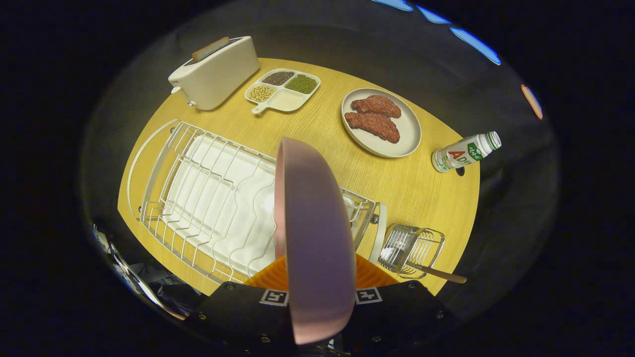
**Question:** Point (230, 116) is how far from point (418, 107) (centimeters)?
**Answer:** The distance is about 52.9 centimetres.

**Question:** Need depth of point (230, 116) from the camera. [centimeters]
**Answer:** Around 30.4 centimetres.

**Question:** Tell me the distance between the camera and point (267, 218). [centimeters]
**Answer:** It's roughly 26.9 centimetres from the lens.

**Question:** How far from point (385, 261) is point (216, 164) (centimeters)?
**Answer:** They're about 38.3 centimetres apart.

**Question:** I need to know if point (385, 261) is closer than 10 centimetres to the camera. Return a boolean.
**Answer:** False

**Question:** If I'm looking through this camera, how far away is point (250, 92) (centimeters)?
**Answer:** Close to 31.6 centimetres.

**Question:** Would you say point (418, 107) or point (423, 275) is farther from the camera?
**Answer:** That would be point (418, 107).

**Question:** How much distance lies between point (250, 92) and point (423, 275), point to point (centimeters)?
**Answer:** Around 58.2 centimetres, point to point.

